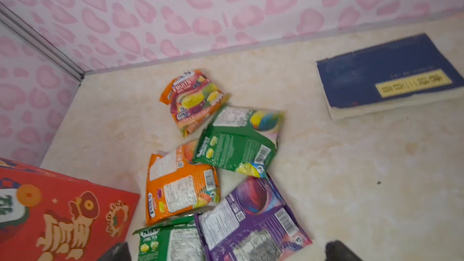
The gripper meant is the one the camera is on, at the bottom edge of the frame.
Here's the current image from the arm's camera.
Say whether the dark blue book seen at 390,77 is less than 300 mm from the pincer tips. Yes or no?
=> No
